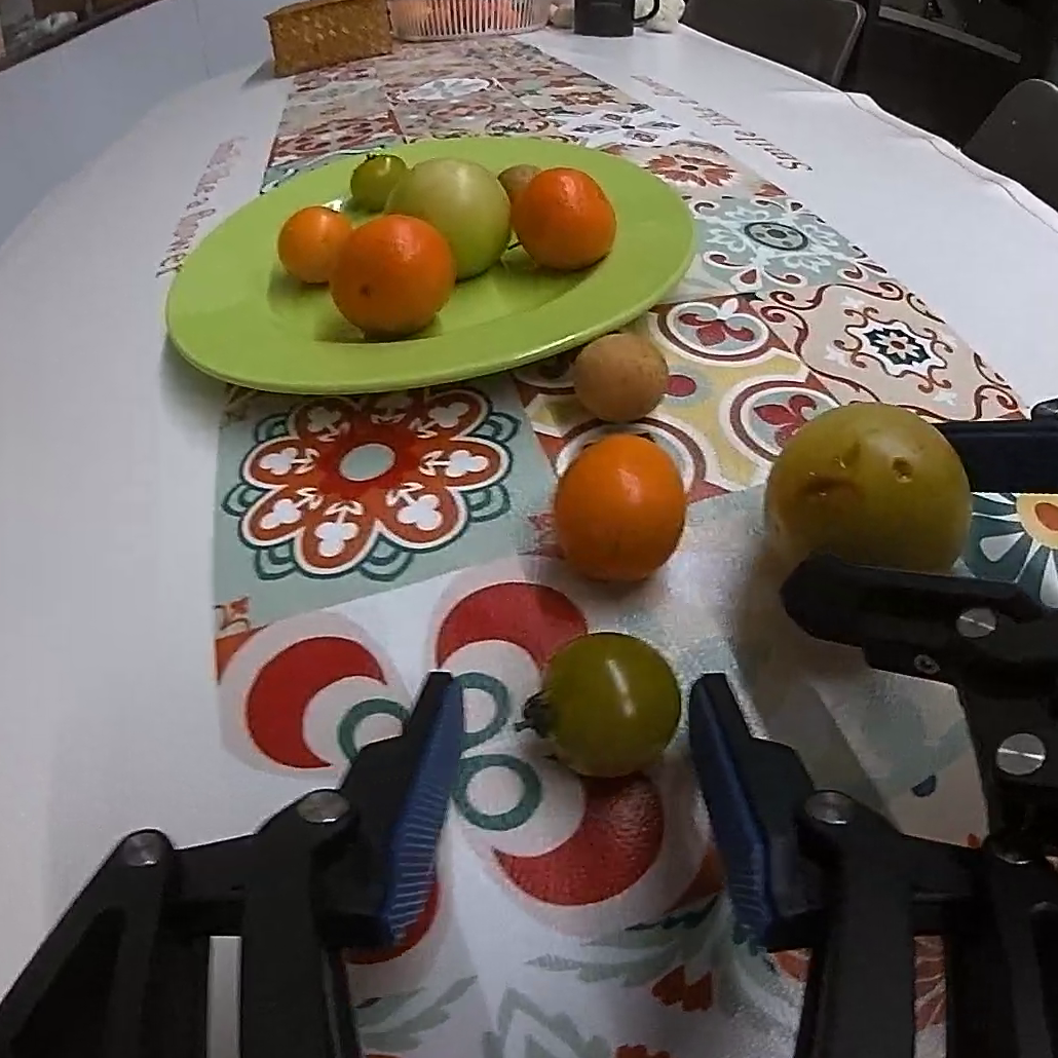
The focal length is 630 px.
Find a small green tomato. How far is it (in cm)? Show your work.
Pixel: (610, 705)
Edges: (574, 772), (643, 640)
Size in pixels = sqrt((643 - 574)^2 + (772 - 640)^2) = 149 px
Actual size: about 2.8 cm
Depth = focal length * actual size / size in pixels = 630 * 2.8 / 149 = 11.8 cm
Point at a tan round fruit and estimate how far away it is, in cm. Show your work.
Pixel: (620, 378)
Edges: (575, 398), (665, 358)
Size in pixels = sqrt((665 - 575)^2 + (398 - 358)^2) = 98 px
Actual size: about 2.8 cm
Depth = focal length * actual size / size in pixels = 630 * 2.8 / 98 = 18.0 cm
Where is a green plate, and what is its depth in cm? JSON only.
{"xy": [254, 325], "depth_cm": 20.1}
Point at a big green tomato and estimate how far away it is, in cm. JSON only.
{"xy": [454, 212], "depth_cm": 20.0}
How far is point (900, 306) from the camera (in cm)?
23.7
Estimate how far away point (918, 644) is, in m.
0.096
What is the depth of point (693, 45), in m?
0.653
